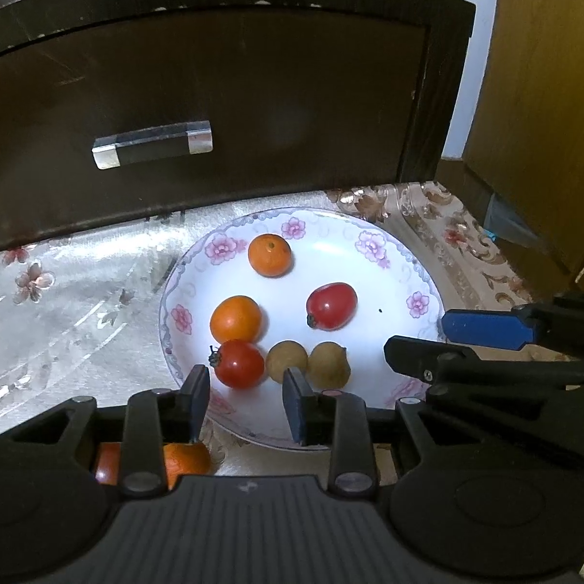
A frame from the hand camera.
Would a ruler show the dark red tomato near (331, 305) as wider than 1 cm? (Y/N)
Y
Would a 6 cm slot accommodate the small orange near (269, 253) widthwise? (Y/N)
Y
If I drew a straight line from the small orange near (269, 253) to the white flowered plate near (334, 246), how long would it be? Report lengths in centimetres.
My estimate is 5.5 cm.
